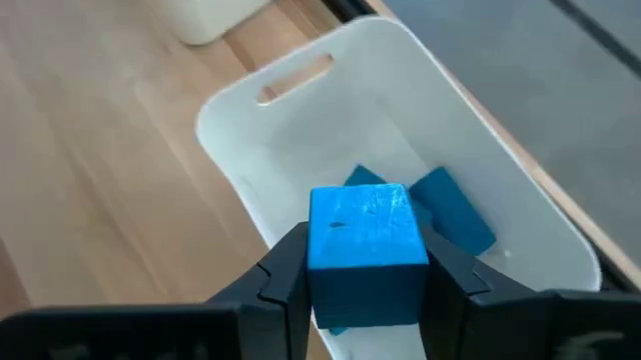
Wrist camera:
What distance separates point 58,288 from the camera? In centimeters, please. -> ~23.0 centimeters.
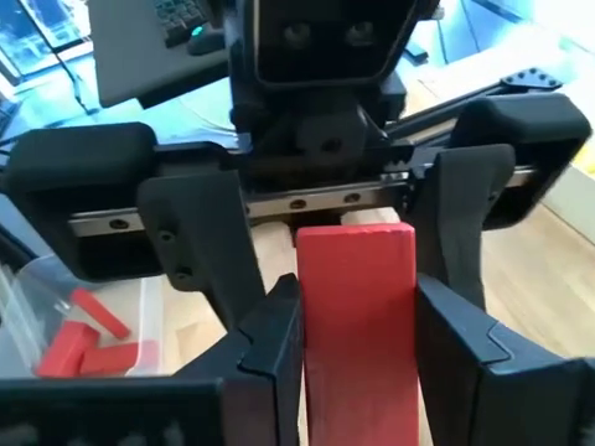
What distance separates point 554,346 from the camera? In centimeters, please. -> ~35.8 centimeters.
